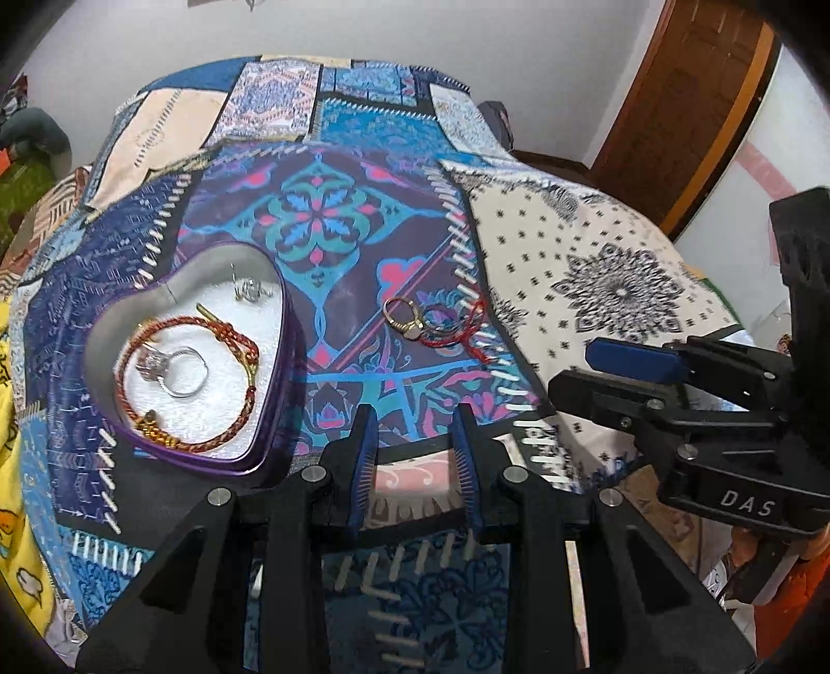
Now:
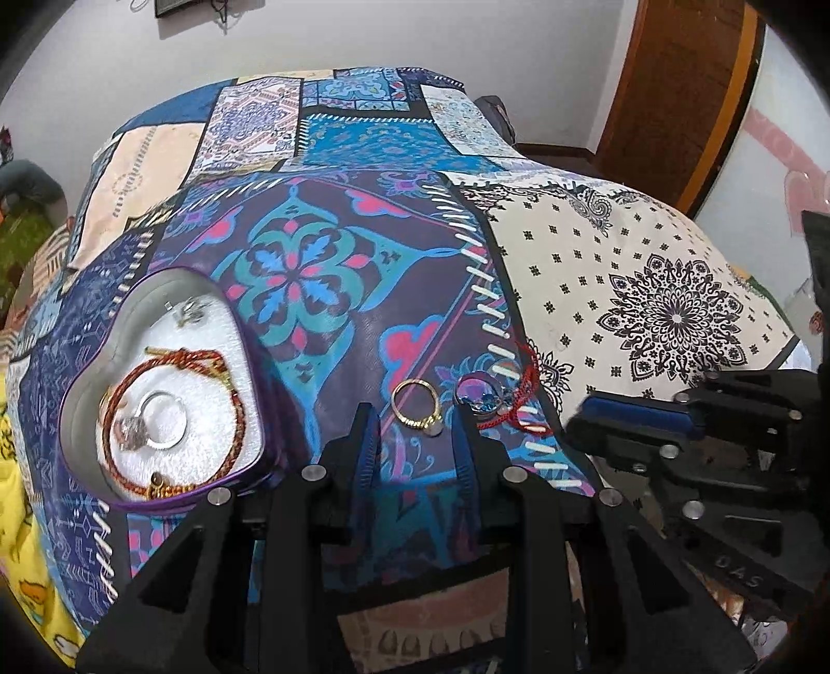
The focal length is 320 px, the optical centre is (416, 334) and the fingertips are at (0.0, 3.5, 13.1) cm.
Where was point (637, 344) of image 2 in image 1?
[583, 306]
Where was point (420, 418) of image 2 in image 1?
[403, 324]
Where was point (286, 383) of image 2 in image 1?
[302, 289]
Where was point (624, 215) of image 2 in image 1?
[588, 212]
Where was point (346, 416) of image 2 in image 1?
[346, 314]
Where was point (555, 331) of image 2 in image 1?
[514, 286]
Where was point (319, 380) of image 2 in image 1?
[329, 285]
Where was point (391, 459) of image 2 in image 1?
[380, 352]
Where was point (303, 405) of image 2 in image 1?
[315, 305]
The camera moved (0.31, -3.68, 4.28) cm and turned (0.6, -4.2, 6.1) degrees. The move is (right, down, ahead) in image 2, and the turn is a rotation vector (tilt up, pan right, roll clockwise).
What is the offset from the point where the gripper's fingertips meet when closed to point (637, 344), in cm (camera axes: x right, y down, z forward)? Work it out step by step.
Same point in image 1: (583, 306)
Lens distortion: too large to triangulate
Estimated depth ≈ 15.2 cm
Right of the camera ≈ 12.8 cm
Down from the camera ≈ 0.6 cm
Offset = (right, down, depth) − fingertips = (12.8, 0.6, 15.2) − (0.0, 3.5, 13.1) = (12.8, -2.9, 2.1) cm
Between the fingers? no
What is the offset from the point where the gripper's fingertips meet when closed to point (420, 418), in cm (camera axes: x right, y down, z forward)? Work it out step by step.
Same point in image 1: (403, 324)
Lens distortion: small
Without the rotation = (403, 324) rotated by (-0.6, 4.2, -6.1) degrees = (426, 328)
Shift in y = 328 − 418 = -90 px
Pixels from centre = 328 − 334 = -6 px
Depth = (focal length × move down − pixels from centre × move ahead) / shift = (320 × (-3.68) − (-6) × 4.28) / (-90) = (-1177.6 − (-25.68)) / (-90) = -1151.92 / (-90) = 12.8 cm
Right of the camera = (x − centre x) × depth / focal length = (420 − 416) × 12.8 / 320 = 0.2 cm
Down from the camera = (y − centre y) × depth / focal length = (418 − 334) × 12.8 / 320 = 3.4 cm
Offset = (right, down, depth) − fingertips = (0.2, 3.4, 12.8) − (0.0, 3.5, 13.1) = (0.2, -0.1, -0.3) cm
Between the fingers? yes
